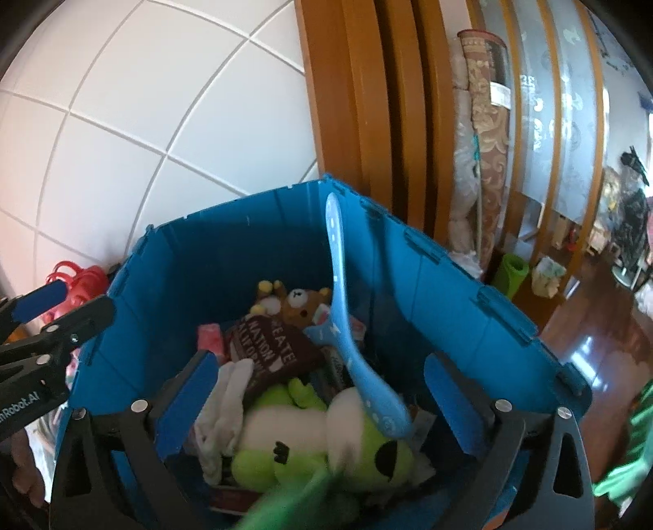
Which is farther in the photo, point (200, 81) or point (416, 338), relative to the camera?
point (200, 81)

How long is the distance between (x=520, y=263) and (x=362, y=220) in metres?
1.039

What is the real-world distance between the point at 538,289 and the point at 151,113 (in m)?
1.570

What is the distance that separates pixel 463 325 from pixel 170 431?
0.227 metres

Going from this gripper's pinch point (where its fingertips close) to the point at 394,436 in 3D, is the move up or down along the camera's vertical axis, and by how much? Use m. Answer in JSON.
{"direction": "down", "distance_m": 0.099}

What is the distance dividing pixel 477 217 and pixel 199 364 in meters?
1.060

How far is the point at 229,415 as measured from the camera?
23.2cm

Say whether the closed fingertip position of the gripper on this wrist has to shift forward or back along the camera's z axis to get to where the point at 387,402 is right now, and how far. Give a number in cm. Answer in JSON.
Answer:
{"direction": "forward", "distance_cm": 6.4}

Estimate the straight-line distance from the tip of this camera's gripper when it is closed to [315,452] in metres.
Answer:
0.144

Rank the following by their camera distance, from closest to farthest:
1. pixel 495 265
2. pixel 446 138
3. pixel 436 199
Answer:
pixel 446 138 → pixel 436 199 → pixel 495 265

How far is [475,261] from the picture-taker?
0.841m

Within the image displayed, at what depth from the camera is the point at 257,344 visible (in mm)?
348

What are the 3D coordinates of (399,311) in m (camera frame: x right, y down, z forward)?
(0.098, 0.042, 0.309)

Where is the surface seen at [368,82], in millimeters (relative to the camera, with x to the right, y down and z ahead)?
(122, -513, 506)

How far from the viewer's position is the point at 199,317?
520mm

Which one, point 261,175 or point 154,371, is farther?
point 261,175

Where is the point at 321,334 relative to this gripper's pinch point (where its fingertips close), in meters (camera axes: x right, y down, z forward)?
(-0.001, 0.038, 0.199)

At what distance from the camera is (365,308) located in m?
0.414

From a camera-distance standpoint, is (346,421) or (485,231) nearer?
(346,421)

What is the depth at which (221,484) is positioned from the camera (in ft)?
0.629

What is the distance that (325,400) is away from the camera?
11.08 inches

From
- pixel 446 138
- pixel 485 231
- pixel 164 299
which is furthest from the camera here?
pixel 485 231

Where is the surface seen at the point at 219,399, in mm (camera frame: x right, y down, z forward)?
(-120, 142, 254)

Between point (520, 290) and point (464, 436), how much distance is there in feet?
4.097

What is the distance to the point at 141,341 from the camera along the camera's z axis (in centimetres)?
27.1

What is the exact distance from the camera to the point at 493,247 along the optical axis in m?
0.974

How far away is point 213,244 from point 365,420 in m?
0.442
